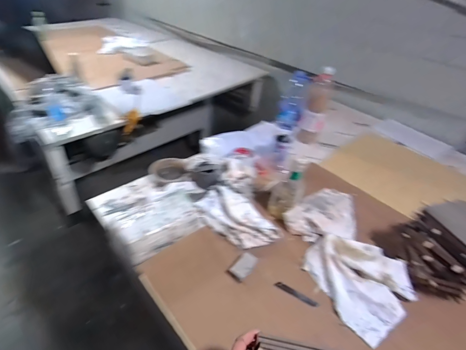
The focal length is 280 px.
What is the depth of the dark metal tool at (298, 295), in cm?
63.7
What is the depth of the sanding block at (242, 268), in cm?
66.9
